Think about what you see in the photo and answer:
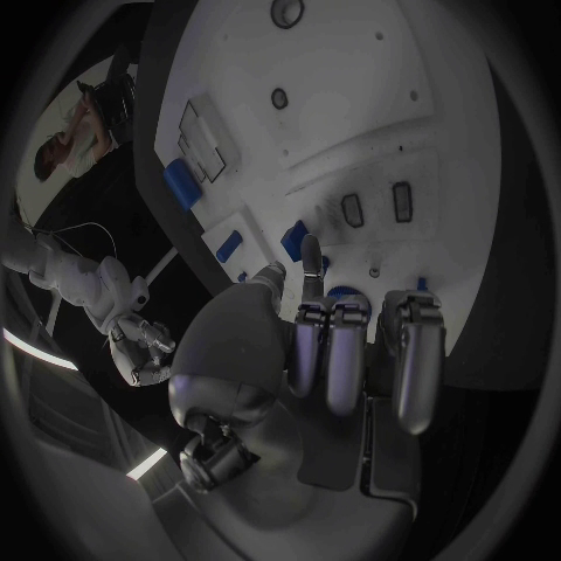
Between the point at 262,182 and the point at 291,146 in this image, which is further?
the point at 262,182

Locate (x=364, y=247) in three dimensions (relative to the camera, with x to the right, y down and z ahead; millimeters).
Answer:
(74, -25, 135)

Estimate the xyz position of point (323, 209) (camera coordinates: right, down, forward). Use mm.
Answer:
(33, -48, 126)

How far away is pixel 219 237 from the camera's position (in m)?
0.246

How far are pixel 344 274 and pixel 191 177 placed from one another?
0.233 meters

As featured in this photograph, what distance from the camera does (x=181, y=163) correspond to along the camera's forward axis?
0.179 metres

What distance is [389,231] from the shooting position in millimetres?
103

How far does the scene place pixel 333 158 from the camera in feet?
0.332

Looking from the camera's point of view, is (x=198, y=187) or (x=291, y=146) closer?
(x=291, y=146)

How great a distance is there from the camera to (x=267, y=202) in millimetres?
164

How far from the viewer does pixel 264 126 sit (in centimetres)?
10.5

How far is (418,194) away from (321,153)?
0.236 feet

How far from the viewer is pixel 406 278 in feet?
0.410

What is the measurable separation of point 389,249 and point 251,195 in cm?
14.7

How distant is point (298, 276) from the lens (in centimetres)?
21.8

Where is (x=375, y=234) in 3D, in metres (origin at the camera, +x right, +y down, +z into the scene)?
(0.072, -0.029, 0.111)

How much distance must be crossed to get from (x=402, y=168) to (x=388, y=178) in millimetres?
11

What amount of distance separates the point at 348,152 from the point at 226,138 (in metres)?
0.113

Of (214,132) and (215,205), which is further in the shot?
(215,205)

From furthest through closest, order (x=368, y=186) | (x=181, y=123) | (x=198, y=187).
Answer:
1. (x=198, y=187)
2. (x=181, y=123)
3. (x=368, y=186)

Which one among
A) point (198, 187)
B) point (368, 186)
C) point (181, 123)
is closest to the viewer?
point (368, 186)

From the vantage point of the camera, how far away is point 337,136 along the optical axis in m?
0.084

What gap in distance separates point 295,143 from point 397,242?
0.103 meters
